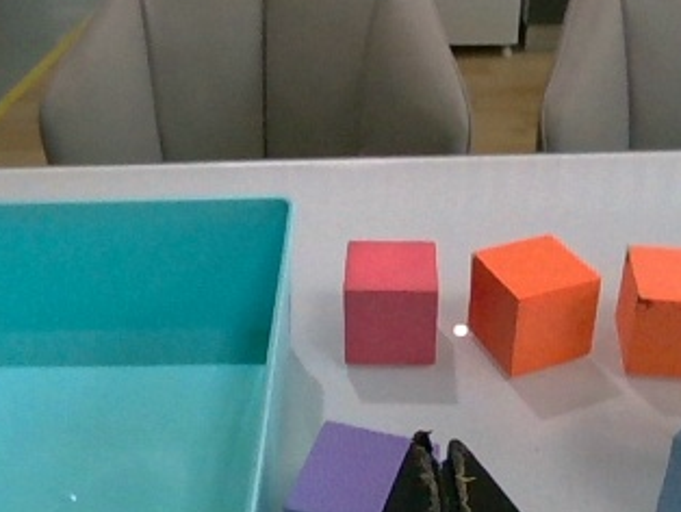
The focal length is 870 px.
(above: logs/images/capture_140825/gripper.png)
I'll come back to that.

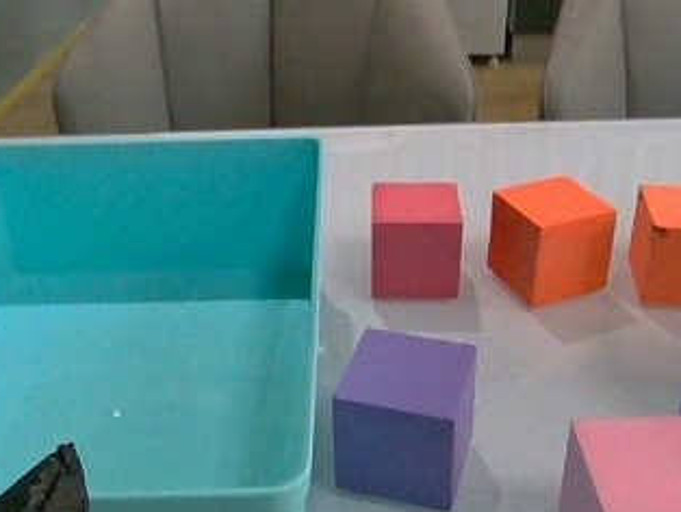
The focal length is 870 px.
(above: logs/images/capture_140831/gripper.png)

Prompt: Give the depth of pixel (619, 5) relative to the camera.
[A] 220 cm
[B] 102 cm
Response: [B]

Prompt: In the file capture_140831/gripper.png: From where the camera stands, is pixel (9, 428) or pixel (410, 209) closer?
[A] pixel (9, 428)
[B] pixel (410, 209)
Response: [A]

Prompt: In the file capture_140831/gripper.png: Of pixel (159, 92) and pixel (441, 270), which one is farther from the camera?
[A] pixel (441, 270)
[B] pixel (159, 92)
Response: [B]

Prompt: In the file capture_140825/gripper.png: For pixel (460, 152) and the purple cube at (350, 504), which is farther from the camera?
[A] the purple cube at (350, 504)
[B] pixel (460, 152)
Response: [B]

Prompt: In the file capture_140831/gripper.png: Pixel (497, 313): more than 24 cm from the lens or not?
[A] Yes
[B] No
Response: [A]

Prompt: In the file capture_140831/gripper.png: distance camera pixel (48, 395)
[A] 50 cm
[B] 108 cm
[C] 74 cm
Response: [A]

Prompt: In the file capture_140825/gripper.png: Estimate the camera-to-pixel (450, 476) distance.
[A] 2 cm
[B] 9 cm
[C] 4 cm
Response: [B]

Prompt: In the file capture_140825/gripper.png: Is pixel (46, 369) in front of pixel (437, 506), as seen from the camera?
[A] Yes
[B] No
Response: [B]

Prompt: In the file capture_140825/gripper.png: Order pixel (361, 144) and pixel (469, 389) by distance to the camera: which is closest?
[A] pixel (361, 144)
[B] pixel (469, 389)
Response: [B]

